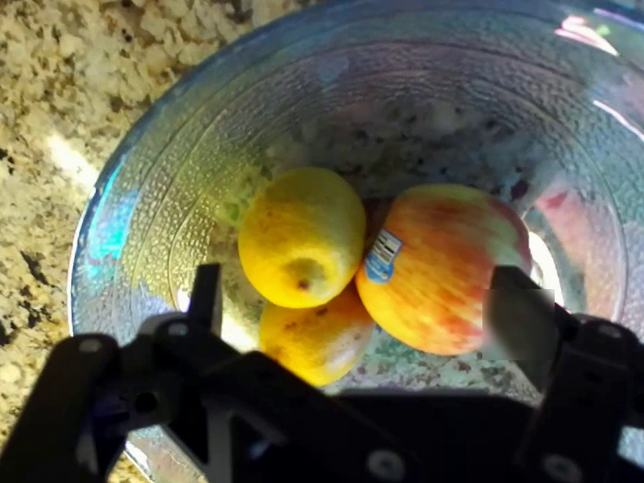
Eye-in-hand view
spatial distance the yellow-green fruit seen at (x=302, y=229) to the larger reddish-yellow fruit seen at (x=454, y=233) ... 6 centimetres.
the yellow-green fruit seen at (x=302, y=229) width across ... 6 centimetres.
